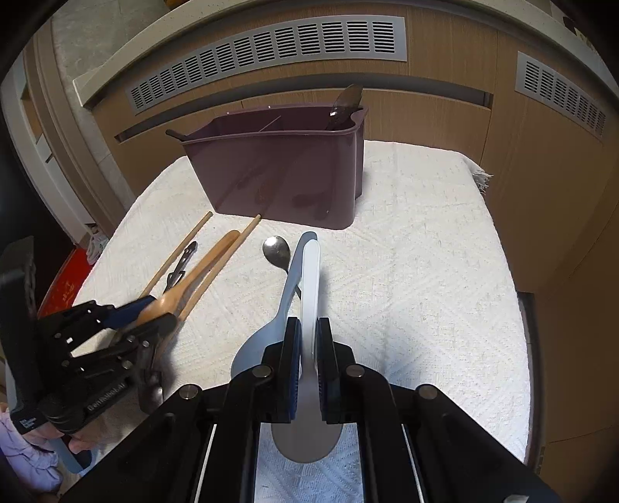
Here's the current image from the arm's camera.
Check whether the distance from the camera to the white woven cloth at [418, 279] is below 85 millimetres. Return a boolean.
False
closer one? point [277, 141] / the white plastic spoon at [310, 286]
The white plastic spoon at [310, 286] is the nearer one.
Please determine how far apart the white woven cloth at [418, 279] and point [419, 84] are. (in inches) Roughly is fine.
I'd say 12 inches.
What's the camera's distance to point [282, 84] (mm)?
Estimated at 326 millimetres.
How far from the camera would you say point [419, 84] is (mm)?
267 millimetres.
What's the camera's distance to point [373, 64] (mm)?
That's 259 millimetres.
